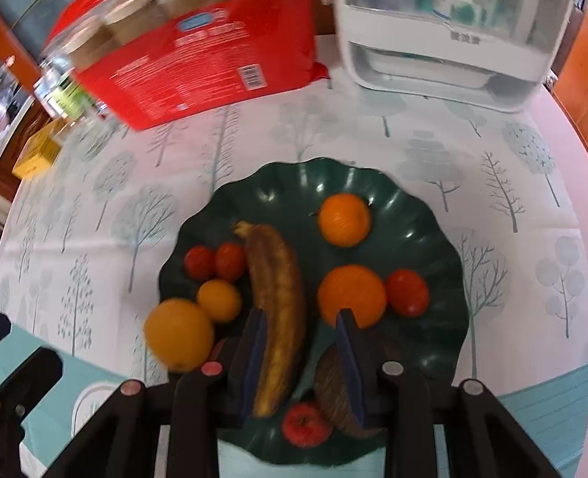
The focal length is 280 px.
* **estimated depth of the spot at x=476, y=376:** 16.3 centimeters
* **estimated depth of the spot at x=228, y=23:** 20.0 centimeters
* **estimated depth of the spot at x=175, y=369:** 16.3 centimeters
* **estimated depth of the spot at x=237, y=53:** 23.9 centimeters
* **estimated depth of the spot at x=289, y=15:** 20.7 centimeters
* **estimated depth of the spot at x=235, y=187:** 23.3 centimeters
